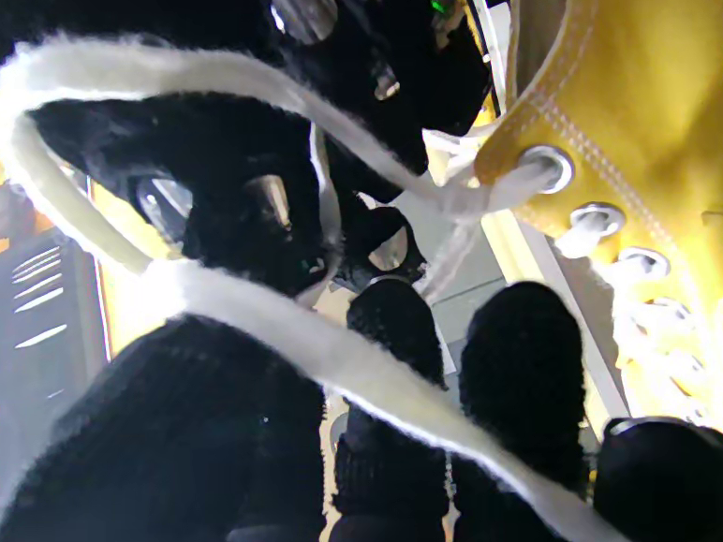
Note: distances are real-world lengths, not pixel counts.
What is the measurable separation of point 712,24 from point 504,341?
0.062 m

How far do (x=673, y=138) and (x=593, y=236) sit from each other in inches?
1.08

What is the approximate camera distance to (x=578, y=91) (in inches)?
3.76

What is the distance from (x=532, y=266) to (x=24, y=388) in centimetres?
63.9

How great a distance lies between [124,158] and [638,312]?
132 millimetres

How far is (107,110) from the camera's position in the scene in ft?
0.399

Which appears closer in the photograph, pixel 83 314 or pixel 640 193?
pixel 640 193

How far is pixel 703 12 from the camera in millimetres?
78

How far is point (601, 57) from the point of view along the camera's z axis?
0.091 meters

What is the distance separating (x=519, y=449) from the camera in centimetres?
9.6

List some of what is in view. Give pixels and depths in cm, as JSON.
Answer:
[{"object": "yellow sneaker", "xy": [659, 142], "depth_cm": 9.3}]

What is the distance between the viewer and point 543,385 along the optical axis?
98 mm

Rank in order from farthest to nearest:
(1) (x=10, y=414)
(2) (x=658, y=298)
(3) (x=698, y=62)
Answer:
(1) (x=10, y=414), (2) (x=658, y=298), (3) (x=698, y=62)

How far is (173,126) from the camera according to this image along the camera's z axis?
0.123 metres

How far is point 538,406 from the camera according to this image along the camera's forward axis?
0.097m

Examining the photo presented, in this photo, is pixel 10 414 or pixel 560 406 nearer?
pixel 560 406

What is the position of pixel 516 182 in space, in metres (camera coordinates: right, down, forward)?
(0.033, -0.018, 0.108)

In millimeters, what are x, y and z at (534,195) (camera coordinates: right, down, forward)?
(38, -16, 110)
